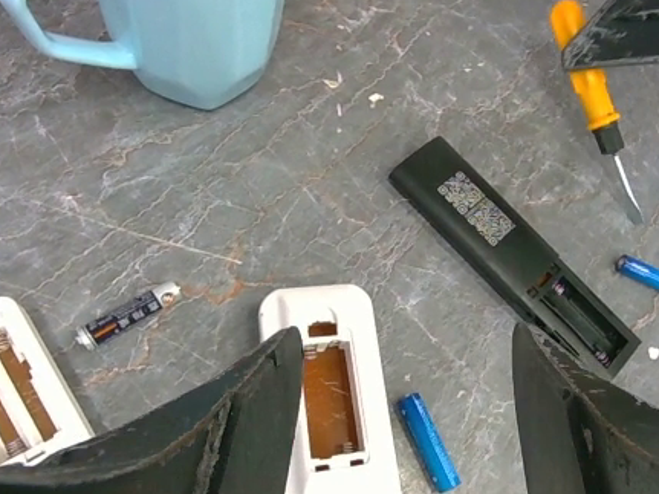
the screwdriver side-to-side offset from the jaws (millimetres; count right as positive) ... 102
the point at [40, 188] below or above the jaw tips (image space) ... above
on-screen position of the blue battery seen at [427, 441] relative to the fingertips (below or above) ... below
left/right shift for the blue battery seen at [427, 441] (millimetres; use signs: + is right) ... 8
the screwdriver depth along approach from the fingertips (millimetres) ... 210
